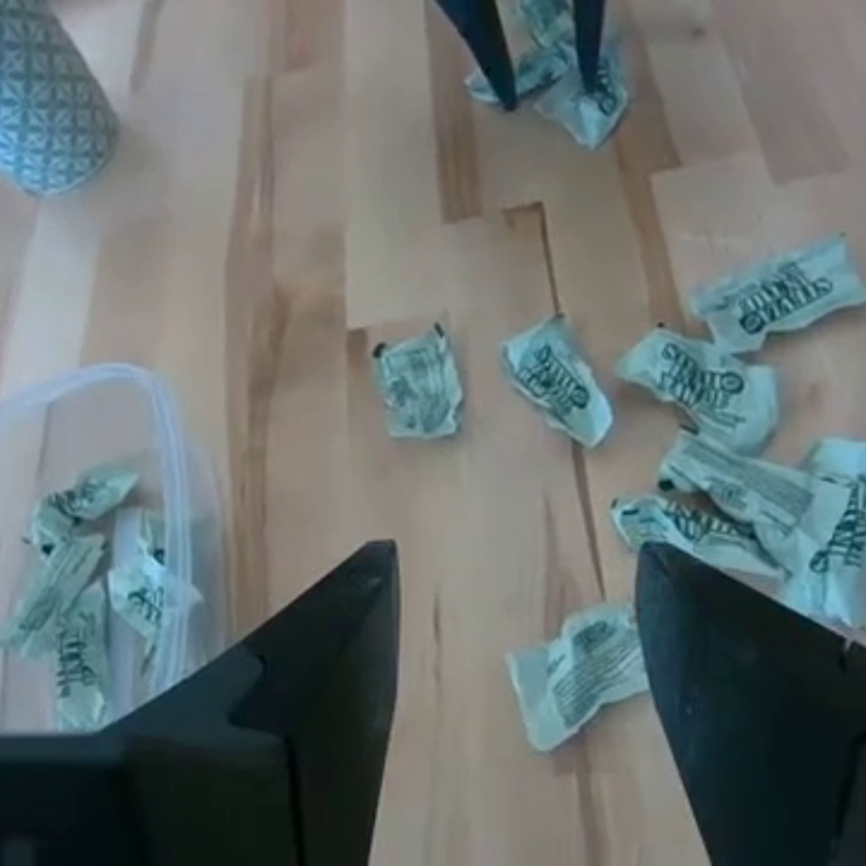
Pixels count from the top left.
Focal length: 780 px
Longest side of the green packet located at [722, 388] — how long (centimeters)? Looks like 5.3 centimeters.
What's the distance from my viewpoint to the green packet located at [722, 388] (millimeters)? 260 millimeters from the camera.
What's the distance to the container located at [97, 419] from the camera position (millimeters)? It's 337 millimeters away.
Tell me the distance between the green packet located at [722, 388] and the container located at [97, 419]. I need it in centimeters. 25.6 centimeters or so.
